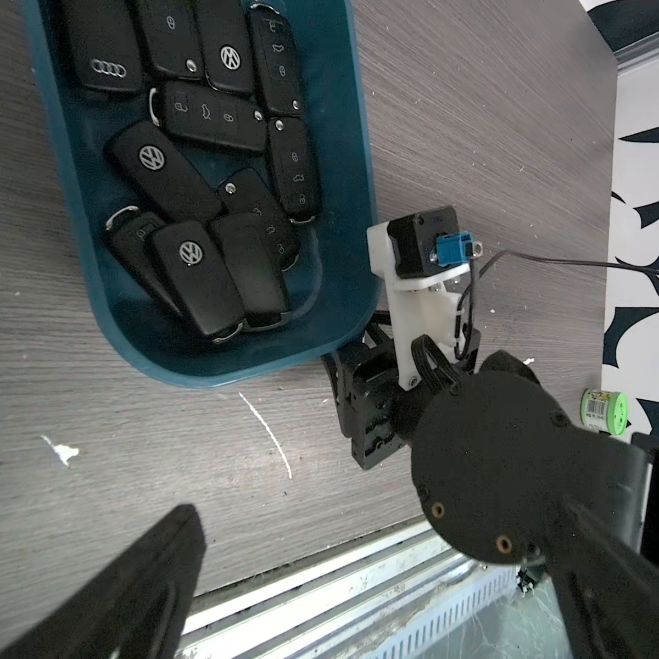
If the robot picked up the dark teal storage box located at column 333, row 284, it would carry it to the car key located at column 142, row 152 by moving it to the left in the frame.
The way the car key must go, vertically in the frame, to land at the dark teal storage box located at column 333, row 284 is down.
